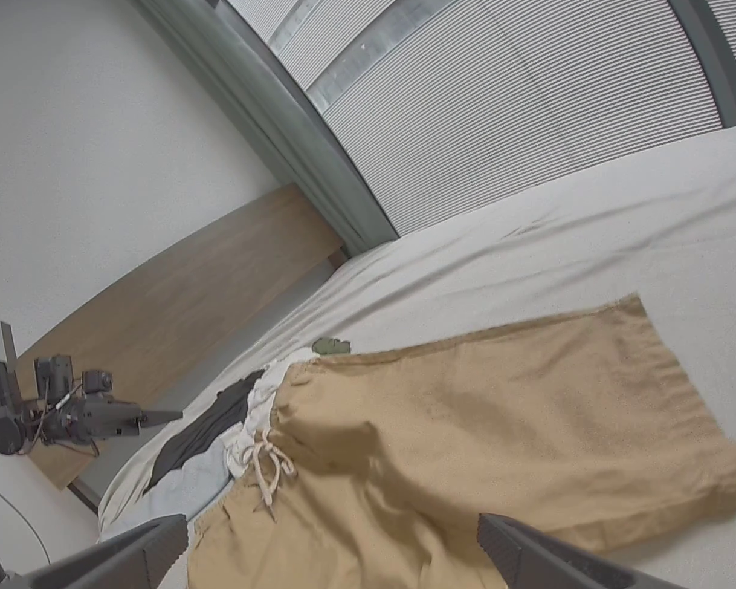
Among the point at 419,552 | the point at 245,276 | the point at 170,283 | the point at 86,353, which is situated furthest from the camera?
the point at 245,276

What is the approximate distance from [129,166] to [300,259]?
820mm

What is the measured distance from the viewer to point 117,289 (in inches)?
33.46

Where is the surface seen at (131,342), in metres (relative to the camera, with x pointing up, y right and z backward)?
(-0.124, -0.756, -0.828)

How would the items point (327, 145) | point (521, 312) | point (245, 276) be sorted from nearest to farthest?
1. point (521, 312)
2. point (245, 276)
3. point (327, 145)

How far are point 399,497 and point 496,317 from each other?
27.5cm

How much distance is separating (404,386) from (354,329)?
0.941ft

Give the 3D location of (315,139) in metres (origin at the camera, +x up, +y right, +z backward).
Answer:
(0.665, -0.207, -1.291)

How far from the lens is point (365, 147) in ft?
4.462

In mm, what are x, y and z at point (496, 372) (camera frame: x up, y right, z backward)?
(-76, 133, -305)

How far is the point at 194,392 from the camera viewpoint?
920 millimetres

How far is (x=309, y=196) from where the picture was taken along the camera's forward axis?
1.469 meters

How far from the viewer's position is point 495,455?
0.216m

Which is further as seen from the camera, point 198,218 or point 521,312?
point 198,218

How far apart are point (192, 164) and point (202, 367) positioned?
2.934 ft

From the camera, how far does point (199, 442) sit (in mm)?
484

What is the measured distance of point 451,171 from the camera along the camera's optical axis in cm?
121.0

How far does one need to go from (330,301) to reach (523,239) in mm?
610

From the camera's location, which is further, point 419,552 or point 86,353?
point 86,353

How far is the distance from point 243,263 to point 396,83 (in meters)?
0.923

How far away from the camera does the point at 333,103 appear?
132.3 centimetres

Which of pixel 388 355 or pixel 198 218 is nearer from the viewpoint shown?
pixel 388 355

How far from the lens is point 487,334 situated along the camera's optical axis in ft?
1.202
